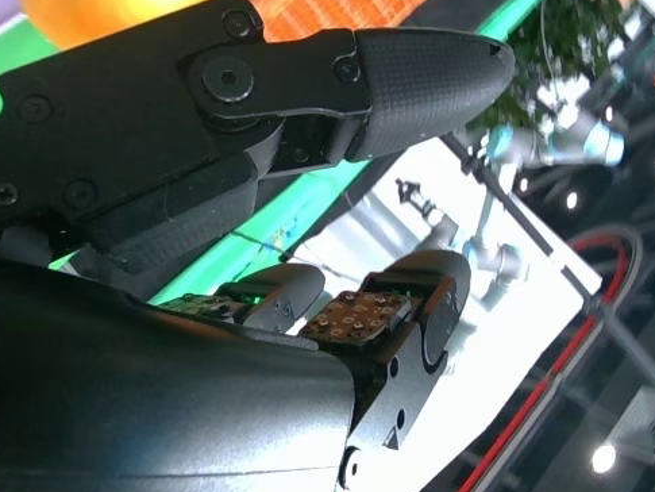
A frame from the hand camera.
(1) If you stretched a string from the spot at (604, 387) straight to the spot at (324, 246), how long would it be (m)?
Solution: ~2.7 metres
(2) Which is the far one, the spot at (485, 316) or the spot at (542, 450)?
Solution: the spot at (542, 450)
(3) How far does the spot at (324, 246) lie from the point of view of this shot (m)?
Solution: ~2.0 metres
(4) Can you tell how far the spot at (604, 387) is from the camera (m)?
Solution: ~3.6 metres
